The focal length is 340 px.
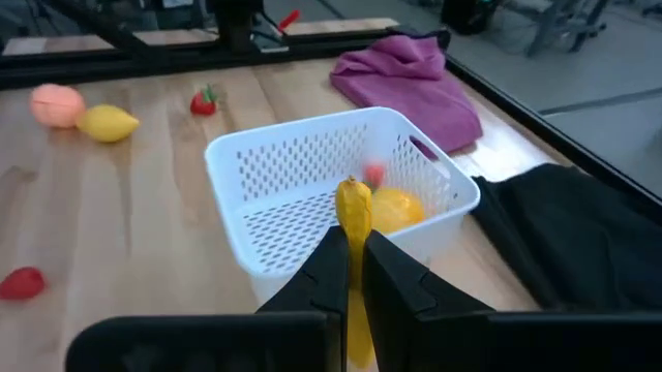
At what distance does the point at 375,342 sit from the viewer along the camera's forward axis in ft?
0.29

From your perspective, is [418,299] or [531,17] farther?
[531,17]

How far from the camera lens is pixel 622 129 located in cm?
238.7

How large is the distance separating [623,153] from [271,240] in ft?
8.97

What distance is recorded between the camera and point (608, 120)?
246.7 cm

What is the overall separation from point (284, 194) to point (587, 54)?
4.15 metres

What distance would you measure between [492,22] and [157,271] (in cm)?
422.2

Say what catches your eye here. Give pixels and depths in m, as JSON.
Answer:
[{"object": "yellow lemon", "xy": [398, 208], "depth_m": 0.323}]

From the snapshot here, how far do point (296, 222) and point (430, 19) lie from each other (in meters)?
3.95

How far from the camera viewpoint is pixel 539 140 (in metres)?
0.49

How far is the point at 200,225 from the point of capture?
0.33 metres

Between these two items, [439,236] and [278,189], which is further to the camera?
[278,189]

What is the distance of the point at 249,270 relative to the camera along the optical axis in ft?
0.66

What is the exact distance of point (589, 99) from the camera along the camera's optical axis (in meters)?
2.61

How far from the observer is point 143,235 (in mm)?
313

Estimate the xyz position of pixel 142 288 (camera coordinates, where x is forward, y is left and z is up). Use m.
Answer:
(0.275, 0.154, -0.085)

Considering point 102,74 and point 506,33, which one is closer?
point 102,74

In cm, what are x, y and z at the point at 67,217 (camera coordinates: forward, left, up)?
(32.0, 25.1, -3.1)
